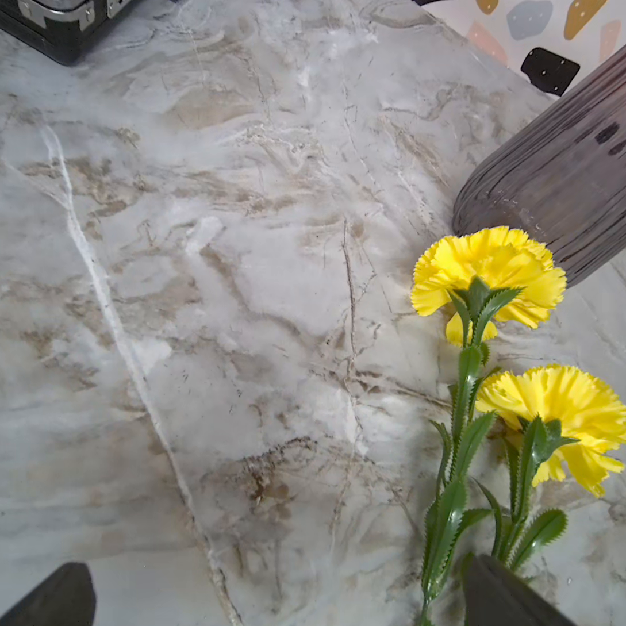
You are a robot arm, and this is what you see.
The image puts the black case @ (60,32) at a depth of 20.6cm.
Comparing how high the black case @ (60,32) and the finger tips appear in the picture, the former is higher.
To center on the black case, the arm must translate left.
